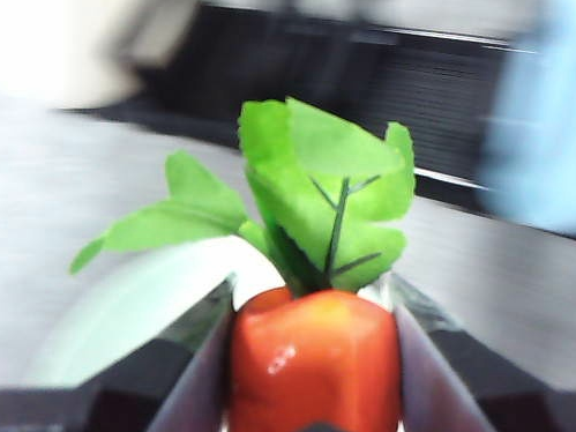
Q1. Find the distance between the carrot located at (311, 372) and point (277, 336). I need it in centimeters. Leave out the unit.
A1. 0.9

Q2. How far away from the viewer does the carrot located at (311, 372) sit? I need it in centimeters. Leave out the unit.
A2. 9.3

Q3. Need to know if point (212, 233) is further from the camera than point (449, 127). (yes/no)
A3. No.

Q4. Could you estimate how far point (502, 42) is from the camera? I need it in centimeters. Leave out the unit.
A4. 32.1

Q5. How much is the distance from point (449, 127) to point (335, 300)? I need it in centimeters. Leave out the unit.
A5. 22.5

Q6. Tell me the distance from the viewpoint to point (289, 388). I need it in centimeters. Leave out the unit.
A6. 9.3

